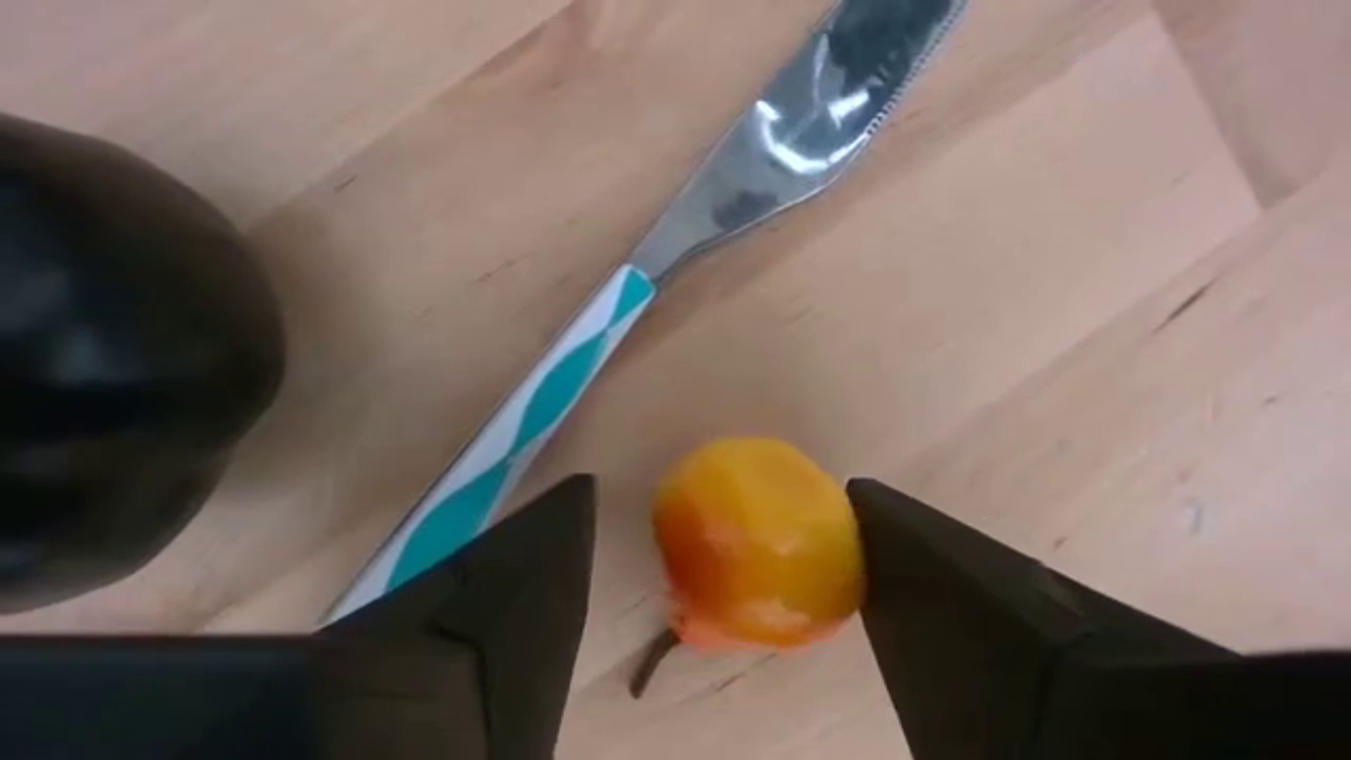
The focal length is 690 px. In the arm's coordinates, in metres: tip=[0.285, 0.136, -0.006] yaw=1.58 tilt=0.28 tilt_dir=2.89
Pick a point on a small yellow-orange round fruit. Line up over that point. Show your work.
Small yellow-orange round fruit: pixel (758, 541)
Spot straight below the gripper: (739, 503)
Offset right in the image ≈ 0.000 m
Offset up in the image ≈ 0.001 m
Image right, in the arm's axes = (cos(yaw), sin(yaw)) = (cos(1.58), sin(1.58)) = (-0.009, 1.000)
Image up, in the arm's axes = (-sin(yaw), cos(yaw)) = (-1.000, -0.009)
Move = offset right × image right + offset up × image up = 0.000 × (-0.009, 1.000) + 0.001 × (-1.000, -0.009) = (-0.001, 0.000) m
Goal = tip + move = (0.285, 0.136) + (-0.001, 0.000) = (0.284, 0.136) m
Length of the move = √((-0.001)² + 0.000²) = 0.001 m
Lined up to begin with (within 0.02 m)? 0.001 < 0.02, so yes
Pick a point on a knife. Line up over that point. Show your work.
Knife: pixel (636, 298)
Spot straight below the gripper: (739, 503)
Offset right in the image ≈ -0.016 m
Offset up in the image ≈ 0.032 m
Image right, in the arm's axes = (cos(yaw), sin(yaw)) = (cos(1.58), sin(1.58)) = (-0.009, 1.000)
Image up, in the arm's axes = (-sin(yaw), cos(yaw)) = (-1.000, -0.009)
Move = offset right × image right + offset up × image up = -0.016 × (-0.009, 1.000) + 0.032 × (-1.000, -0.009) = (-0.032, -0.016) m
Goal = tip + move = (0.285, 0.136) + (-0.032, -0.016) = (0.253, 0.120) m
Length of the move = √((-0.032)² + (-0.016)²) = 0.036 m
Lined up to begin with (within 0.02 m)? 0.036 ≥ 0.02, so no
